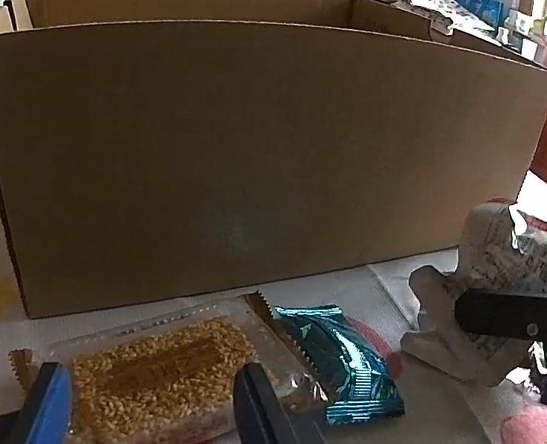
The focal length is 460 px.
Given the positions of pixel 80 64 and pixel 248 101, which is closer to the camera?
pixel 80 64

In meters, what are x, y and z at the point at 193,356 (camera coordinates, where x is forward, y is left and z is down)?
(0.152, 0.027, 0.046)

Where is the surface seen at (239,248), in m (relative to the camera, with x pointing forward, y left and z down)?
(0.199, 0.015, 0.011)

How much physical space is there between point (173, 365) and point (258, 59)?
108 mm

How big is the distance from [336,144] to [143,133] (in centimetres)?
8.0

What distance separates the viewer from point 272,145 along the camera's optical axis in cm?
17.4

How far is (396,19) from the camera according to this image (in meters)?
0.358

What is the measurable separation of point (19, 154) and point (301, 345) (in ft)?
0.413

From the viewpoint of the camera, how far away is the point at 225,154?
0.168 metres

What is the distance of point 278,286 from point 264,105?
93mm

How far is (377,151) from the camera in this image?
0.200 metres

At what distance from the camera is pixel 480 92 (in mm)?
210

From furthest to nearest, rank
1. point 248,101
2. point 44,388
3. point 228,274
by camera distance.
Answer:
point 228,274 → point 248,101 → point 44,388

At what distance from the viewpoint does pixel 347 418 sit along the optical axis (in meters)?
0.154

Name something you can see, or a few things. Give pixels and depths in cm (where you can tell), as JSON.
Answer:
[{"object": "teal foil packet", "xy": [345, 367], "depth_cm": 16.2}, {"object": "large cardboard box", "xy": [263, 165], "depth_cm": 17.8}, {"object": "clear-wrapped grain bar", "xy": [158, 381]}]

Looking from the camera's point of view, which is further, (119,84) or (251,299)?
(251,299)

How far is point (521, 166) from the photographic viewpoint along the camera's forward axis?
0.264 metres

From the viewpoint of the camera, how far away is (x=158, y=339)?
0.511ft
